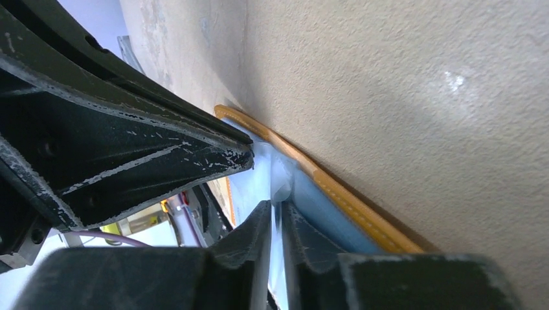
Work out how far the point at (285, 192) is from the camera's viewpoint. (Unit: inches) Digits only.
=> 5.2
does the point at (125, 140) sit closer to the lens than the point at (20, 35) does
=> No.
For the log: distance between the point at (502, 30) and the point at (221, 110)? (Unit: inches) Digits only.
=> 6.2
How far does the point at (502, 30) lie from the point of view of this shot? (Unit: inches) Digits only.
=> 2.1
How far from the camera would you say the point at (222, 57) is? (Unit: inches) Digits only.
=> 6.5
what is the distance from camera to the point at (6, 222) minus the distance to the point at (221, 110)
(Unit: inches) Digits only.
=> -3.5
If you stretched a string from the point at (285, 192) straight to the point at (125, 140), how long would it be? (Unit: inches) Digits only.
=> 2.8
